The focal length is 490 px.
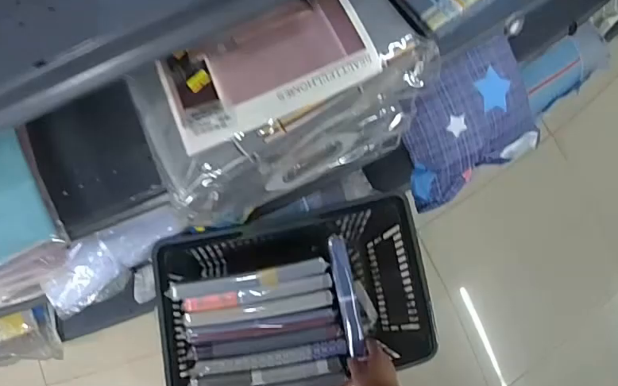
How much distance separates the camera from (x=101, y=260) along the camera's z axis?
0.836 m

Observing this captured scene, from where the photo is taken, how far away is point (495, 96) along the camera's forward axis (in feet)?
2.818

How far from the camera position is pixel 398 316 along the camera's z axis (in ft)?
3.132

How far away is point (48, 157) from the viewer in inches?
24.17

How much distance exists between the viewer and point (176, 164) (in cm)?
47.8

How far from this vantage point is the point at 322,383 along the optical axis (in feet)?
2.511

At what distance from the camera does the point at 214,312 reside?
2.523 feet

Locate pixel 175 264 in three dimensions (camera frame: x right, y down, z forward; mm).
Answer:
(-255, 146, 937)

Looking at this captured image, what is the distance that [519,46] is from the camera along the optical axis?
0.974 m

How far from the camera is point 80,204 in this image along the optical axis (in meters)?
0.588

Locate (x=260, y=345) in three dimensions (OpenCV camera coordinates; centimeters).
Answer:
(-6.4, 24.9, 77.1)
